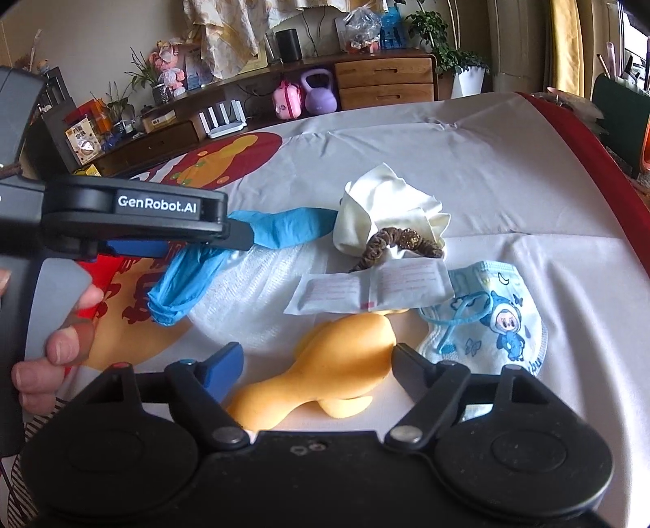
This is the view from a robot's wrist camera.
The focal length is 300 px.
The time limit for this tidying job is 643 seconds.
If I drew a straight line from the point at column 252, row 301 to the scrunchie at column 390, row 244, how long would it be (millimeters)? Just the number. 103
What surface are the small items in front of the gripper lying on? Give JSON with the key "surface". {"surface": "a pale, wrinkled cloth with a red border and printed cartoon-like figures"}
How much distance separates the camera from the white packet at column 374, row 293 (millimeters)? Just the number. 176
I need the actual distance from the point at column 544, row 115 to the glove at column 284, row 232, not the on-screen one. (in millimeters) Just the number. 393
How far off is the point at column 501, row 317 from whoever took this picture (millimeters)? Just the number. 159
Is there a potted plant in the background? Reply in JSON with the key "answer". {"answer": "yes"}
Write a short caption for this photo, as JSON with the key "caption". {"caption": "A hand-held gripper over a pale cloth scattered with small household items"}
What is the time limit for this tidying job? 643 seconds
